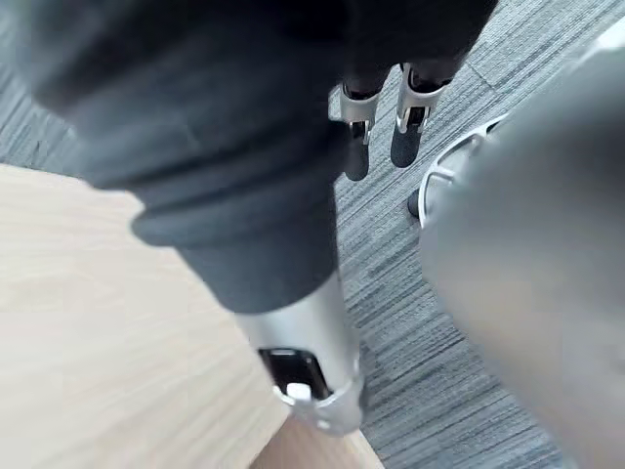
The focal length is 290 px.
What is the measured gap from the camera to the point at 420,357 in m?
0.57

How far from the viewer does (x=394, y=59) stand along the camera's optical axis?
0.261 ft

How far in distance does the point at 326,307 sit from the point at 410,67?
0.377 feet

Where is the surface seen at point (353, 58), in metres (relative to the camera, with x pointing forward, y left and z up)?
(0.061, -0.010, 0.038)

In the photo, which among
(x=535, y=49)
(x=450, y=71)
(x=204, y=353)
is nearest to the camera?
(x=450, y=71)

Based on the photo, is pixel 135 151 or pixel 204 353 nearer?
pixel 135 151

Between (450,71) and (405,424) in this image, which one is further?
(405,424)

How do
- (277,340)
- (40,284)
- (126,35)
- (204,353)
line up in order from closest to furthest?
(126,35), (277,340), (40,284), (204,353)

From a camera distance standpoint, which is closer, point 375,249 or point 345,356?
point 345,356

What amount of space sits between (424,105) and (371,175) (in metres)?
0.46

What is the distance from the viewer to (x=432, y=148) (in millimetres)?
556

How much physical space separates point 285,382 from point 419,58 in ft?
0.30

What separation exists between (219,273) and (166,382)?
1.055ft

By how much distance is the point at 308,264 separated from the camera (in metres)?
0.06

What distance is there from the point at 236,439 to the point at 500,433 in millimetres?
475

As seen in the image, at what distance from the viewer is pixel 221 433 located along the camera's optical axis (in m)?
0.33

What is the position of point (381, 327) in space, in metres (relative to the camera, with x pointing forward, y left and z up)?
(0.591, -0.154, -0.164)

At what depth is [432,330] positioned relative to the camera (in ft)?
1.83

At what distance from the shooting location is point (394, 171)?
58.3cm

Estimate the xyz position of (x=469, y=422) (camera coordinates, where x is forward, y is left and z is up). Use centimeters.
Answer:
(53.6, -30.0, -32.1)

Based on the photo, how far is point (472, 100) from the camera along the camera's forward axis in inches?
20.85

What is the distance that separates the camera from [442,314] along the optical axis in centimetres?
55.2

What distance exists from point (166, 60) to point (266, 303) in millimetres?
44
